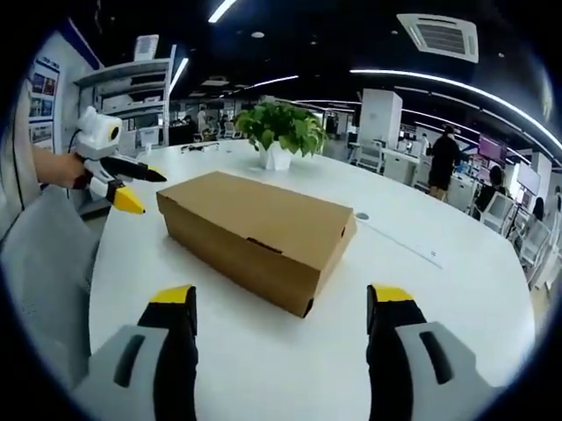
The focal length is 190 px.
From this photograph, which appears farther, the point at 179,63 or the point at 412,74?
the point at 179,63

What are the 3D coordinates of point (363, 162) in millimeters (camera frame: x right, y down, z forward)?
(1491, -809, 3047)

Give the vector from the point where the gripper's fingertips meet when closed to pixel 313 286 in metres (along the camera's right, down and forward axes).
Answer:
(0.018, 0.019, 0.034)

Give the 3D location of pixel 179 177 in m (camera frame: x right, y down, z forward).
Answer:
(-0.388, -0.114, 0.625)

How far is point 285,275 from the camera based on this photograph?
0.573ft

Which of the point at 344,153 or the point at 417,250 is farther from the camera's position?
the point at 344,153

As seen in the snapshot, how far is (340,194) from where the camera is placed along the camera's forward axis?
0.583 m

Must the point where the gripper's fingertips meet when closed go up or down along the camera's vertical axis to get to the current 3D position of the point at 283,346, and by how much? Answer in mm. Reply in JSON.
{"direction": "down", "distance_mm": 93}

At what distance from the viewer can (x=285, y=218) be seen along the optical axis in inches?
8.85

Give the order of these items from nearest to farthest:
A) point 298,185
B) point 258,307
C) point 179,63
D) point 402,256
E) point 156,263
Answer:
point 258,307, point 156,263, point 402,256, point 298,185, point 179,63

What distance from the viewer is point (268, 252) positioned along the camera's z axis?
0.568 feet

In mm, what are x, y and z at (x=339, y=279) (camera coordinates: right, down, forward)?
(87, 108, 254)

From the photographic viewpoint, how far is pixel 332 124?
17.302 ft

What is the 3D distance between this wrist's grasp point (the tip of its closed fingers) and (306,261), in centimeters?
3.3

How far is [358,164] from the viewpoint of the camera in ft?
10.317

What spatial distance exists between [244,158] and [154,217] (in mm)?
679

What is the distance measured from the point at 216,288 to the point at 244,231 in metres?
0.100

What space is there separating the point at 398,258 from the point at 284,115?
0.591 metres

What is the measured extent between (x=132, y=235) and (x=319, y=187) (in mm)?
570

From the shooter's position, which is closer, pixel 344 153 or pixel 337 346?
pixel 337 346

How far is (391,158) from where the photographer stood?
8.379 feet

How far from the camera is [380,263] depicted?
28.6cm

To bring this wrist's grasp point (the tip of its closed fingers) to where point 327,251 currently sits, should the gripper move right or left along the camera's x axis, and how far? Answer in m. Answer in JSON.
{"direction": "right", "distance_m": 0.034}

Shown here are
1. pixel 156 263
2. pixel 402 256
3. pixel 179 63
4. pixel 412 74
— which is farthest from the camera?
pixel 179 63

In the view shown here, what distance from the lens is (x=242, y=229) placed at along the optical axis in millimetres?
198

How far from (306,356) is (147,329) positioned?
0.163 metres

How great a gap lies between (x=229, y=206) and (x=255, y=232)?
0.072 m
